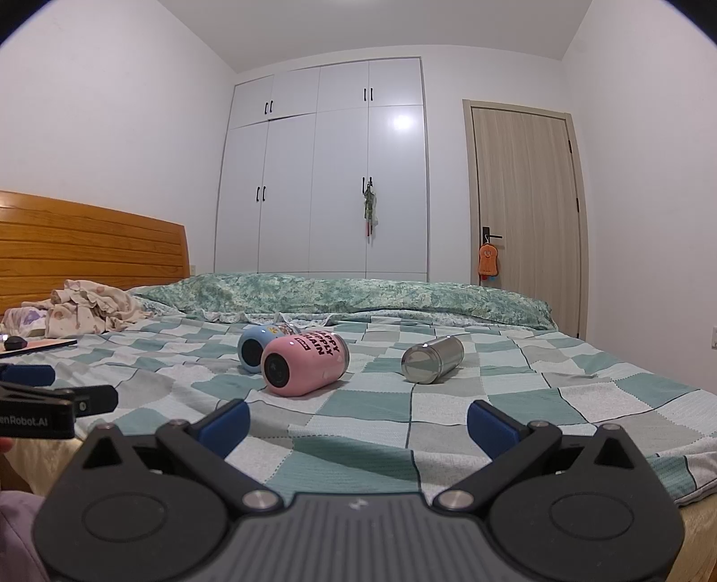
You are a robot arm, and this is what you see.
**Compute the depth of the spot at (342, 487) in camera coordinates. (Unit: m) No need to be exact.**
Roughly 0.21 metres from the viewpoint.

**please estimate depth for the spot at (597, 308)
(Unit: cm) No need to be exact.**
Its depth is about 200 centimetres.

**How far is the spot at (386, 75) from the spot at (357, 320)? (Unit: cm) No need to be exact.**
Roughly 235 centimetres.

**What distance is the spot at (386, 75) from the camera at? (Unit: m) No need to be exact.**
Approximately 2.23 metres.

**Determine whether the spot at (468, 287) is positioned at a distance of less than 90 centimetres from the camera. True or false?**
False

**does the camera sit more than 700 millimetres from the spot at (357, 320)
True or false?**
True

